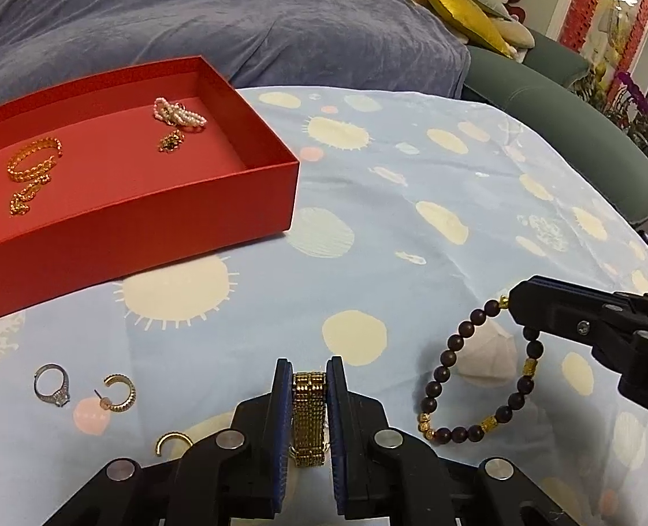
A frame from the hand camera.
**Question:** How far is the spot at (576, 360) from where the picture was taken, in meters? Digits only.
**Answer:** 0.198

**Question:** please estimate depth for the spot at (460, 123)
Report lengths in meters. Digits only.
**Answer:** 0.439

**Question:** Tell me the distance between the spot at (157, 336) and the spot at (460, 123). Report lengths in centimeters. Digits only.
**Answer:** 44.9

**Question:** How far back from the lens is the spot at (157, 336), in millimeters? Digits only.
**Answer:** 158

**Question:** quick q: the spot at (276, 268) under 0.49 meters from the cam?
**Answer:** Yes.

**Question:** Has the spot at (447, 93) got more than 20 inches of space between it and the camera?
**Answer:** Yes.

